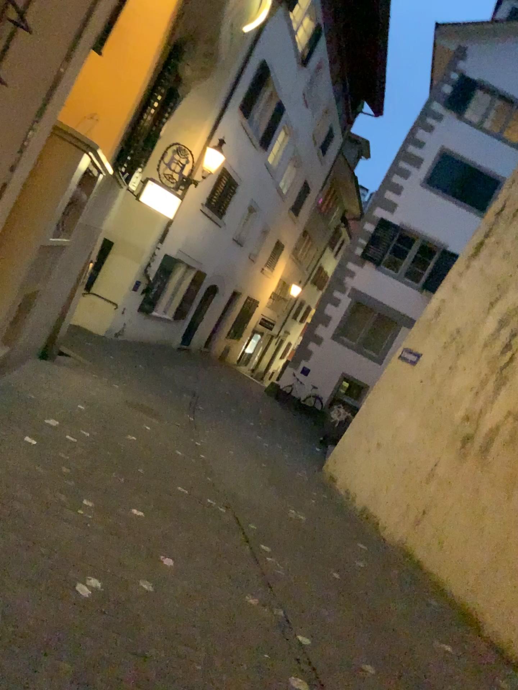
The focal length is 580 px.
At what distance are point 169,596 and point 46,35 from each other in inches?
107

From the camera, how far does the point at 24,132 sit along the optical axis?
8.41 feet

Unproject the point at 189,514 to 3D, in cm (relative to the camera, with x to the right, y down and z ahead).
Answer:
(-56, 142, 461)

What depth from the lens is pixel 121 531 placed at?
140 inches

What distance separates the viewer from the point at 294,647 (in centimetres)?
320

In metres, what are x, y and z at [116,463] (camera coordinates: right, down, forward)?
(-1.20, 1.06, 4.87)

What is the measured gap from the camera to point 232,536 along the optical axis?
15.3 ft

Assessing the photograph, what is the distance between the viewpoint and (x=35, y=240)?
4531 mm

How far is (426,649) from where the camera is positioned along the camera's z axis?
13.4ft

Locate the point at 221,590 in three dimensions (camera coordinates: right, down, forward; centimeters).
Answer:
(-22, 152, 347)

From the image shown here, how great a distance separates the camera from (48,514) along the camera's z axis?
3240mm

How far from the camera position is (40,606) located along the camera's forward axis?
232cm

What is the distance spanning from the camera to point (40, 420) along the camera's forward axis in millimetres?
4910

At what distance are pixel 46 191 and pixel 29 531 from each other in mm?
2550
